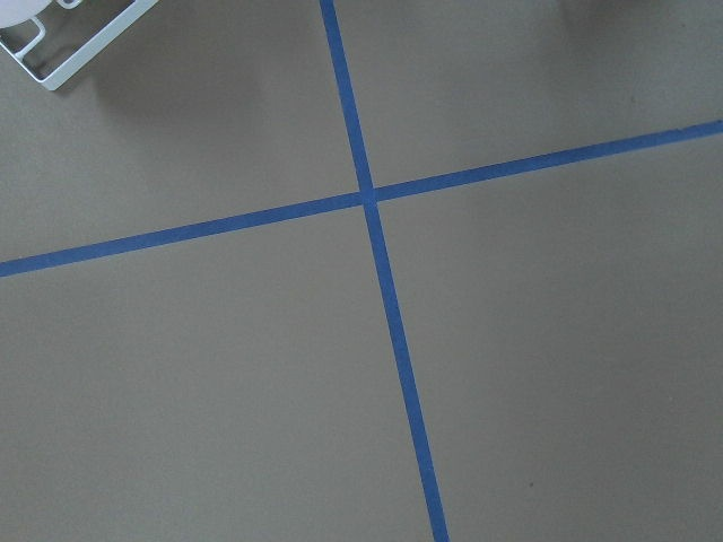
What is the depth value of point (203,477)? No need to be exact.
About 35 cm.
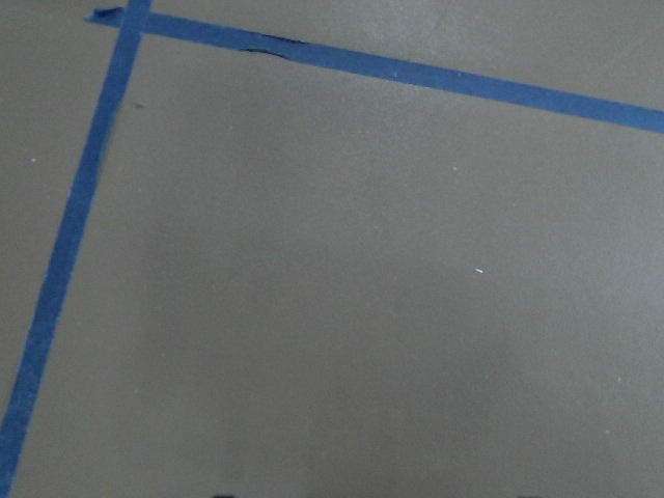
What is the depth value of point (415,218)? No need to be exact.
About 19 cm.
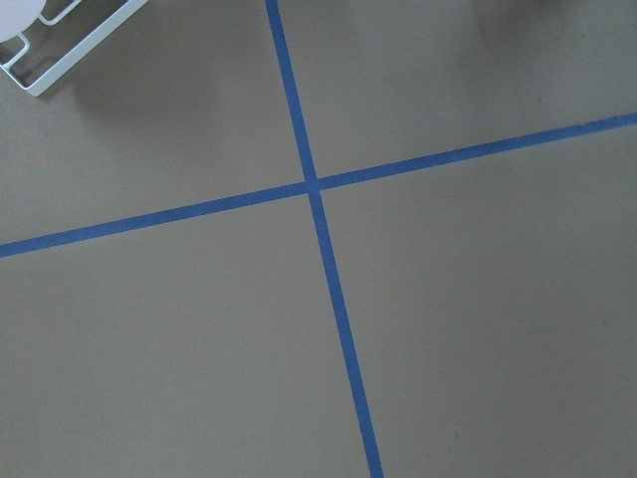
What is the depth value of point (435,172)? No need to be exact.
About 38 cm.
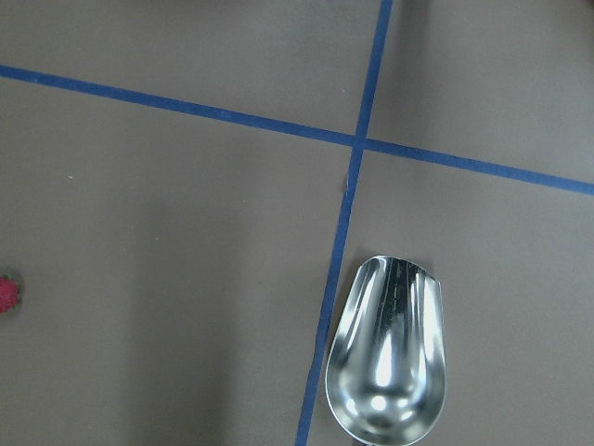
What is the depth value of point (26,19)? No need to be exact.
About 37 cm.
